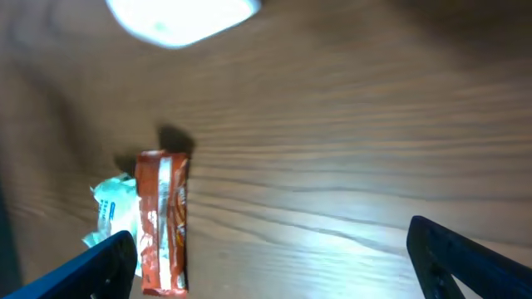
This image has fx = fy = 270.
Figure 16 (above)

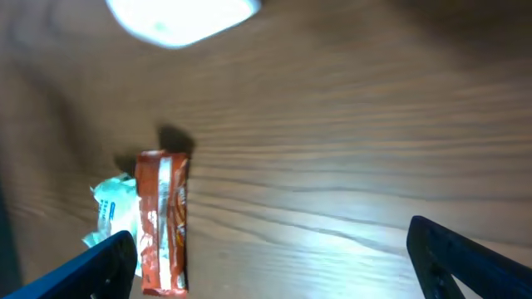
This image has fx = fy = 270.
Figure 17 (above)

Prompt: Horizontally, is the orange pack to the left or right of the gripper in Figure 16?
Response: Left.

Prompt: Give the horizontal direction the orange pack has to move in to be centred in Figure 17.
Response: Right.

